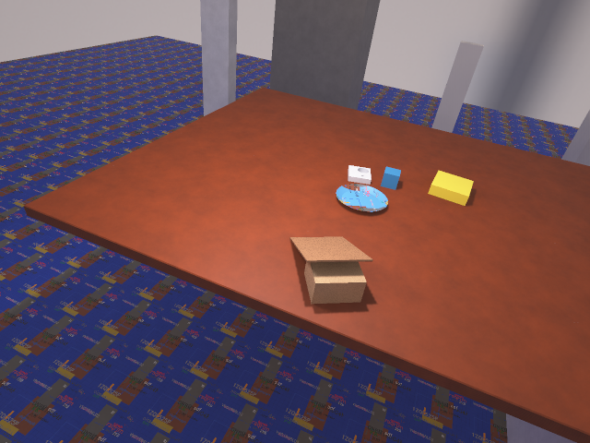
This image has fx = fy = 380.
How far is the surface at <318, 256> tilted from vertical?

66 deg

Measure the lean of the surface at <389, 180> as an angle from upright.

0 deg

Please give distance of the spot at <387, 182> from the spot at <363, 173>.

9.2 centimeters

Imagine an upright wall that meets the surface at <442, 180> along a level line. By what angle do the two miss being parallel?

90 deg

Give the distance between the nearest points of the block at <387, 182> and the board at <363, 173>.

3.0 centimeters

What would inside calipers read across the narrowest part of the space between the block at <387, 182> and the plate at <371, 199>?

4.9 centimeters

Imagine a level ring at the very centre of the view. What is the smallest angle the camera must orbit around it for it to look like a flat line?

35 deg

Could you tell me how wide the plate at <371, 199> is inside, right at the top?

13.5 centimeters

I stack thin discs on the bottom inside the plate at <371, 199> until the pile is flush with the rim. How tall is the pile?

1.1 centimeters

